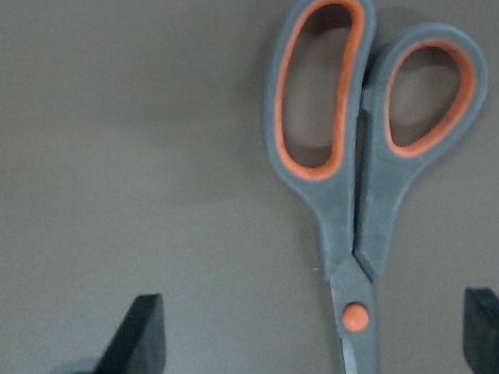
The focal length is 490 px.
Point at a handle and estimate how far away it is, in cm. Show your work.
Position in the image: (325, 186)
Endpoints: (262, 121), (354, 130)
Size in the image = sqrt((354 - 262)^2 + (130 - 121)^2) = 92 px
Real size ≈ 3.2 cm
Distance = focal length * real size / size in the image = 490 * 3.2 / 92 = 17.0 cm
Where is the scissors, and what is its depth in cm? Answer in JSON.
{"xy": [355, 227], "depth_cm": 18.0}
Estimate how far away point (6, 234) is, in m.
0.177
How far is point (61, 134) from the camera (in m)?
0.174
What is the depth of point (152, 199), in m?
0.179
